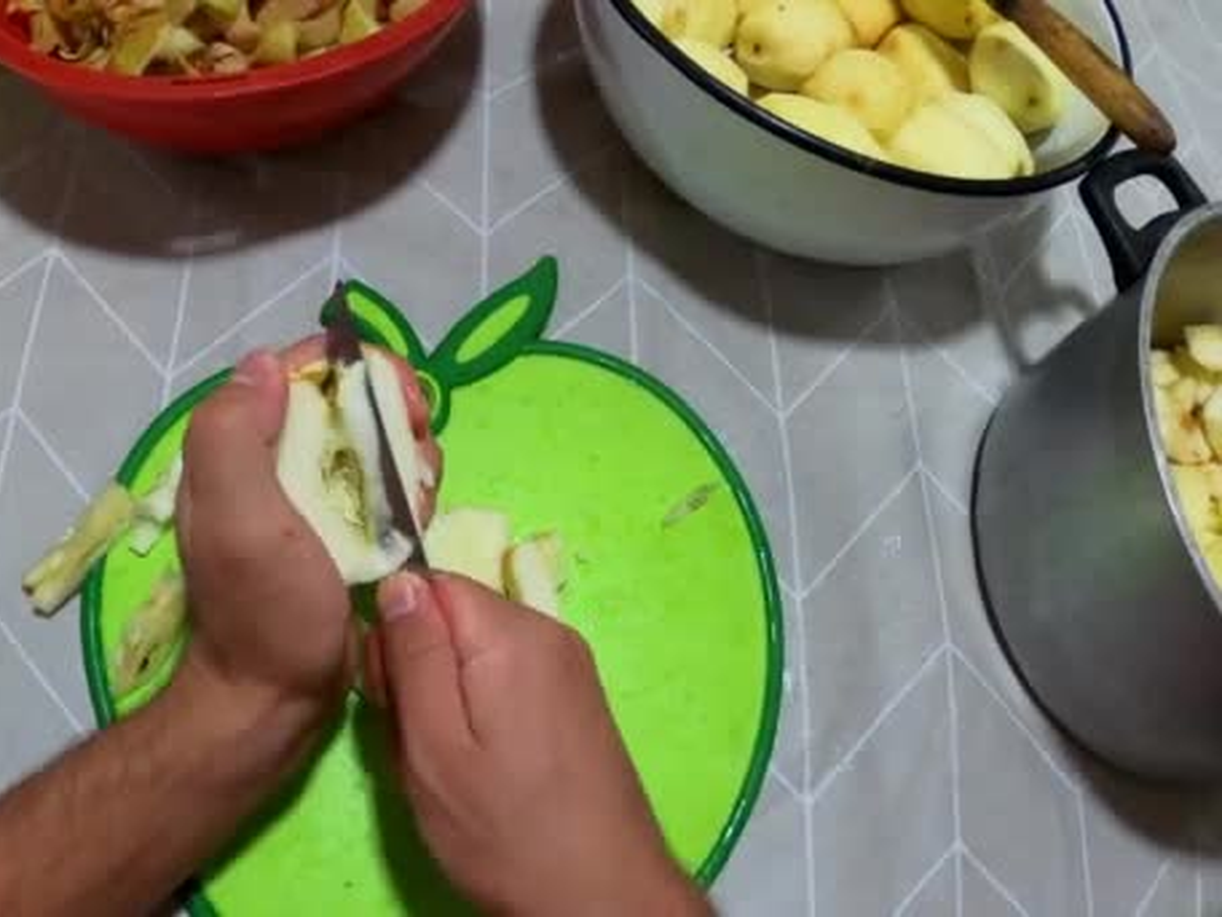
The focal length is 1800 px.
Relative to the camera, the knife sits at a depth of 67 cm.
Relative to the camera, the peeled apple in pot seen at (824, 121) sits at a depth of 68 cm.
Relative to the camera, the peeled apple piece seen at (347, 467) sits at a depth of 66 cm.
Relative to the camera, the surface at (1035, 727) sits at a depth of 69 cm.
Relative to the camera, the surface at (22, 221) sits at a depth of 80 cm.
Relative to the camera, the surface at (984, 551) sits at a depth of 71 cm.
